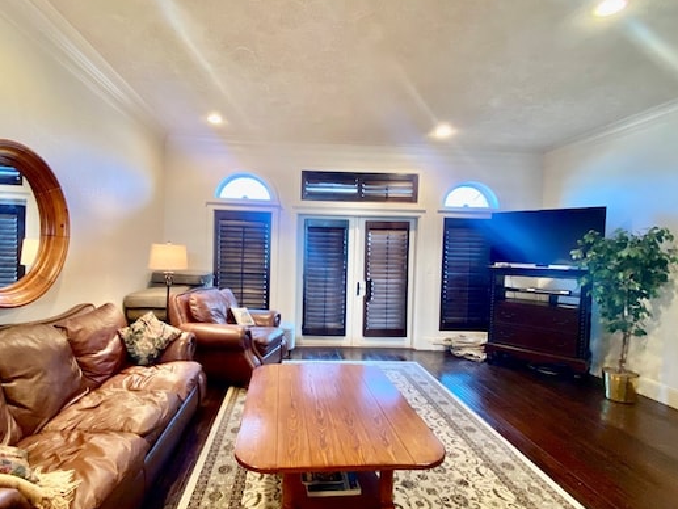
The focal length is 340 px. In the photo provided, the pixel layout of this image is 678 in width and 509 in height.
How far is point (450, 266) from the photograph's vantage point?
521 cm

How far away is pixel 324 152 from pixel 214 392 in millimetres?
3390

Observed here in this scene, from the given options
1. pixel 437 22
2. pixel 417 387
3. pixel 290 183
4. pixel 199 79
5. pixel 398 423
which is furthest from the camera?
pixel 290 183

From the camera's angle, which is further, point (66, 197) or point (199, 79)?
point (199, 79)

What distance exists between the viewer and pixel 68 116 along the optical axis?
251 centimetres

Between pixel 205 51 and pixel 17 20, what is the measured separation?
43.9 inches

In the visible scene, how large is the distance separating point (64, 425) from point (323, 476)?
1.42 meters

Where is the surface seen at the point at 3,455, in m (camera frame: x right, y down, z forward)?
(-1.26, 0.75, 1.17)

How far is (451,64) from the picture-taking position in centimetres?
277

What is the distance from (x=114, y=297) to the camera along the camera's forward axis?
3210mm

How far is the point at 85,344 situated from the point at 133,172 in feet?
6.75

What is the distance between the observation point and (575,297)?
4.14 meters

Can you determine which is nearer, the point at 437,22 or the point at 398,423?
the point at 398,423

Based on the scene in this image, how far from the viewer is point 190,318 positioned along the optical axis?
11.2ft

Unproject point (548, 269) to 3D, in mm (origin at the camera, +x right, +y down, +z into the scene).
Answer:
(2432, 182, 4249)

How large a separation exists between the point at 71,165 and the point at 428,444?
310cm

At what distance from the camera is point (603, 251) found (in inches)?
146

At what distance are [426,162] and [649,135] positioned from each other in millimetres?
2314

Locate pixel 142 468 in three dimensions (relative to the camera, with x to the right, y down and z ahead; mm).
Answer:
(-975, 1058, 1600)

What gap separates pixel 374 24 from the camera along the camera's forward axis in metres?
2.25

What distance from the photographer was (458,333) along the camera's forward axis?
17.1ft

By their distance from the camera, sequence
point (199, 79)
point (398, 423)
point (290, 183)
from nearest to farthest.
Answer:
point (398, 423) → point (199, 79) → point (290, 183)

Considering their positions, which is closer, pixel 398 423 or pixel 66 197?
pixel 398 423
